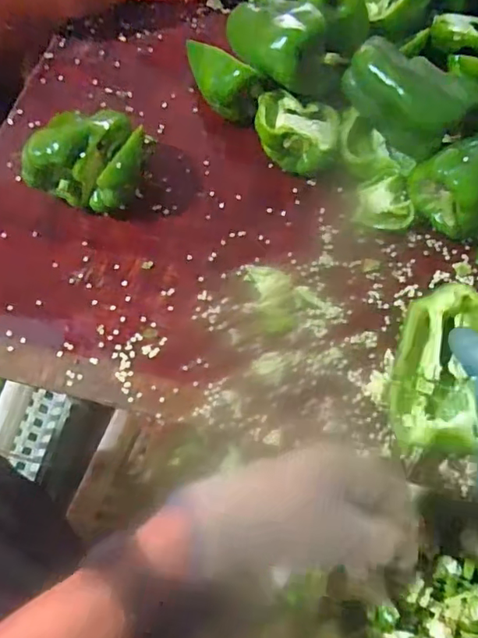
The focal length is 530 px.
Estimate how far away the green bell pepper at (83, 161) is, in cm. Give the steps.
Endpoints: (20, 155), (147, 155)
True span ≈ 11.6 cm
Span in the image = 147 - 20 = 127 px
Distance from the camera = focal length · true span / span in the image = 530 · 11.6 / 127 = 48.4 cm
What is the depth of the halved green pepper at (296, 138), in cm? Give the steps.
Endpoints: (288, 92), (288, 173)
True span ≈ 7.8 cm
Span in the image = 173 - 92 = 81 px
Distance from the camera = focal length · true span / span in the image = 530 · 7.8 / 81 = 51.0 cm
